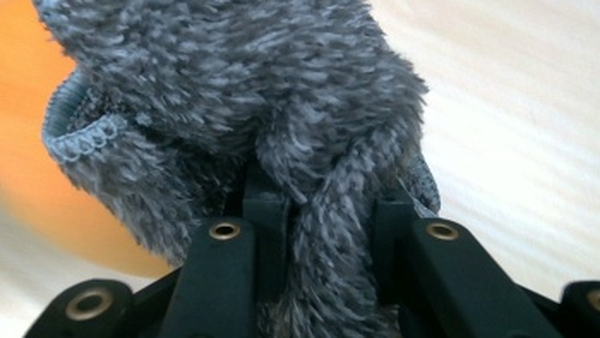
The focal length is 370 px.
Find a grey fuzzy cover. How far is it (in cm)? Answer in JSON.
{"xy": [218, 35], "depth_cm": 7.2}
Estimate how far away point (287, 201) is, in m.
0.080
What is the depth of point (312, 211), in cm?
7.9
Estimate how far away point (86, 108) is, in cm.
8.4
